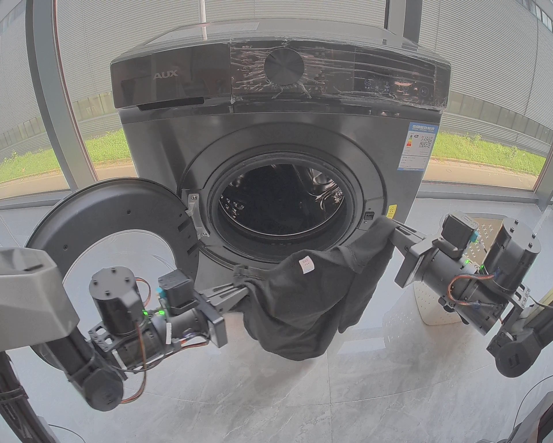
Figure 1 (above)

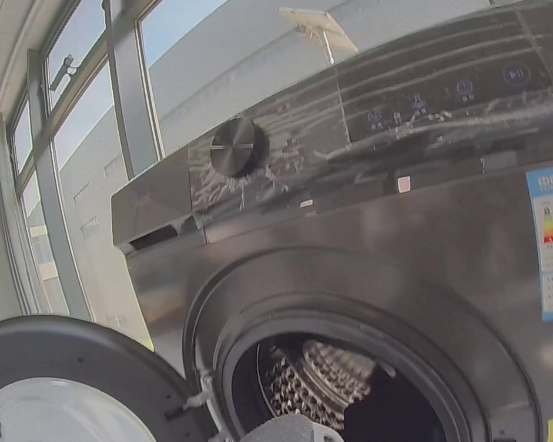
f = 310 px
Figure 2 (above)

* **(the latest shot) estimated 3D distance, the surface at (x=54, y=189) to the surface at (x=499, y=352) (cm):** 287.8
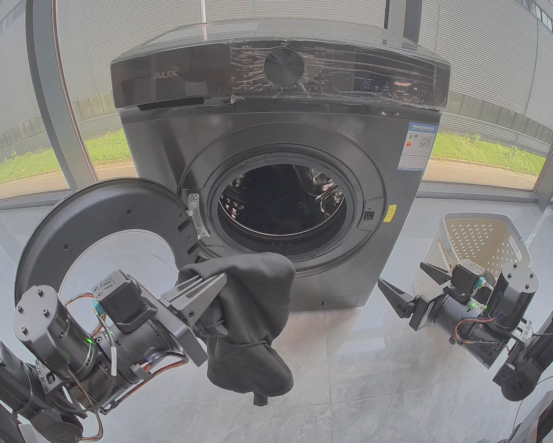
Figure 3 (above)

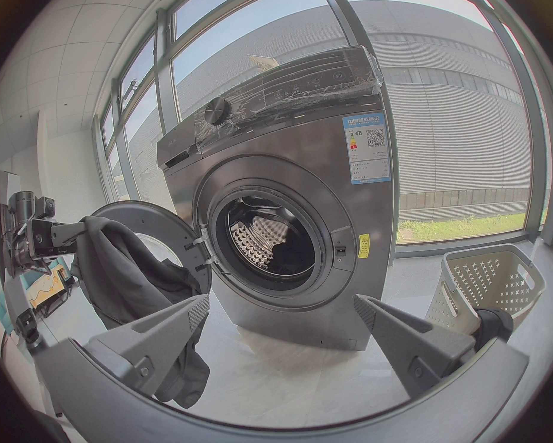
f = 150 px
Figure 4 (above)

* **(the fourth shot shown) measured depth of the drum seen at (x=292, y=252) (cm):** 56.5
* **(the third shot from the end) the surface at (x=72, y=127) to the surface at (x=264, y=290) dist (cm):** 247.0
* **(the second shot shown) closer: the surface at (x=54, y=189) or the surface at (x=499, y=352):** surface at (x=499, y=352)
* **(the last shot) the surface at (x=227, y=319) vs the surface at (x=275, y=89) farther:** surface at (x=227, y=319)
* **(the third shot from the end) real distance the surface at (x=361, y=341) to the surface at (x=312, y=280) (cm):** 7.2
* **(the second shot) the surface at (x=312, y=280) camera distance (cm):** 27.8
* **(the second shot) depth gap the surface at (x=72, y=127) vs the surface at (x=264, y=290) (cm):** 175.8
